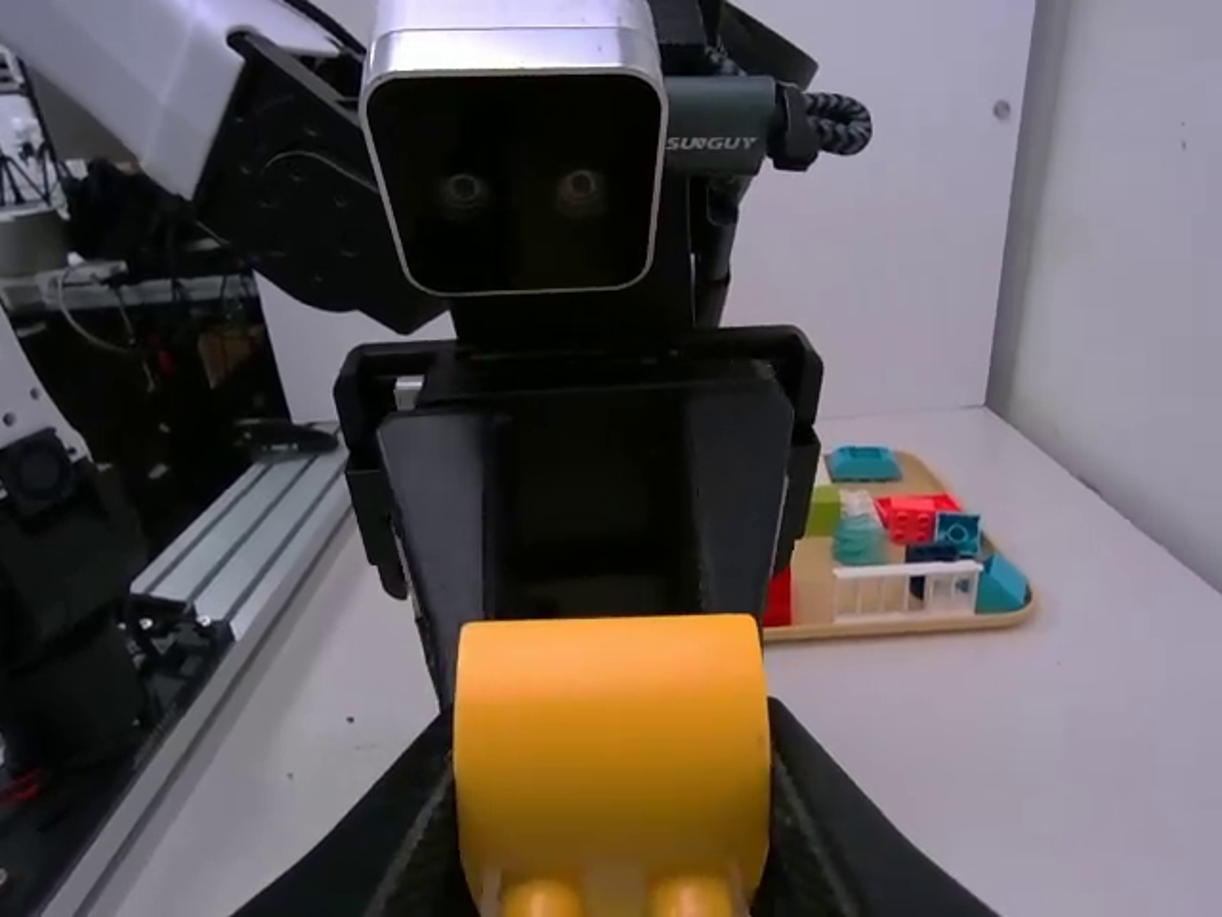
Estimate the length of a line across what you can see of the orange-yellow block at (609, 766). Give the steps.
Physical size ≈ 3.3 cm
Edge pixels: (453, 766), (772, 766)
Apparent size = 772 - 453 = 319 px
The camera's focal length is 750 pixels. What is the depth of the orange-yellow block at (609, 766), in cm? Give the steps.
Depth = focal length * physical size / apparent size = 750 * 3.3 / 319 = 7.8 cm
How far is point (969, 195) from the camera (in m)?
0.737
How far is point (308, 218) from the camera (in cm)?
21.7
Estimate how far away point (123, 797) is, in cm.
37.5
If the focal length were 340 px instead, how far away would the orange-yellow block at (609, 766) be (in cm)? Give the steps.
Depth = focal length * physical size / apparent size = 340 * 3.3 / 319 = 3.5 cm
